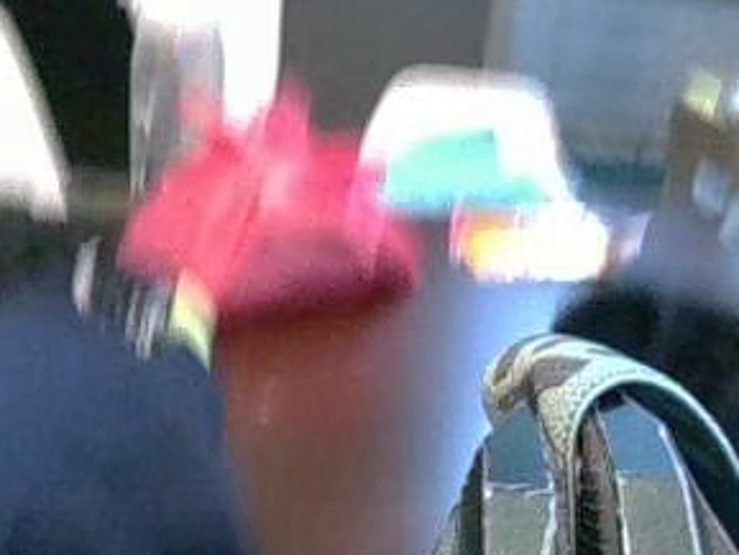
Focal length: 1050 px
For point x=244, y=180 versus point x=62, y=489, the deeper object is point x=244, y=180.
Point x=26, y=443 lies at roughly 39.6 centimeters from the camera.
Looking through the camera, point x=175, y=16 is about 80.6 centimeters away.
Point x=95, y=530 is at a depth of 39.5 centimeters.
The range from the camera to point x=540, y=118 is 145.1 centimeters.
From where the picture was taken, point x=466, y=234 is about 99.0 centimeters away.
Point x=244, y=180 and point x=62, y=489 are 43.1 centimeters apart.
